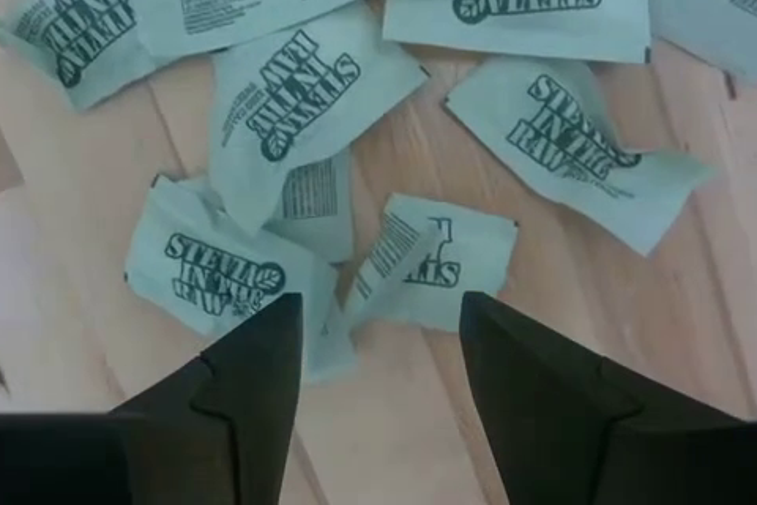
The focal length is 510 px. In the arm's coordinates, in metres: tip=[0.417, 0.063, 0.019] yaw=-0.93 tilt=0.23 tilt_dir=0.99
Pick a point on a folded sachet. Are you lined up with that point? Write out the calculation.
Folded sachet: pixel (431, 259)
Going straight down, the gripper lands at: (382, 279)
Error right in the picture ≈ 0.013 m
Error up in the picture ≈ 0.005 m
Picture right, in the arm's axes = (cos(yaw), sin(yaw)) = (cos(-0.93), sin(-0.93)) = (0.598, -0.802)
Picture up, in the arm's axes = (-sin(yaw), cos(yaw)) = (0.802, 0.598)
Move = error right × picture right + error up × picture up = 0.013 × (0.598, -0.802) + 0.005 × (0.802, 0.598) = (0.012, -0.007) m
Target = tip + move = (0.417, 0.063) + (0.012, -0.007) = (0.429, 0.056) m
Length of the move = √(0.012² + (-0.007)²) = 0.014 m
Lined up (within 0.02 m)? 0.014 < 0.02, so yes
